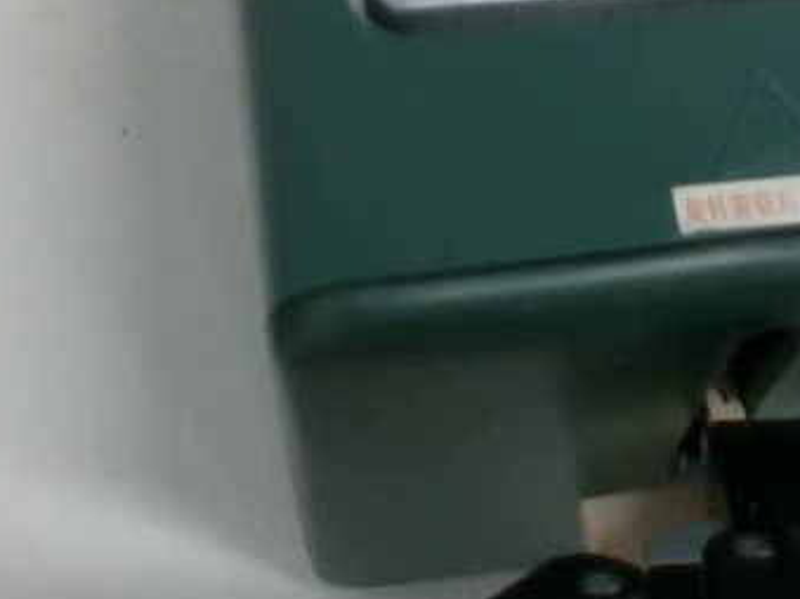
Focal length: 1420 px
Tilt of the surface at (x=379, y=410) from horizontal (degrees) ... 90°
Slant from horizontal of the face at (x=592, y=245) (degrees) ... 9°
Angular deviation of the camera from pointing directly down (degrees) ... 22°
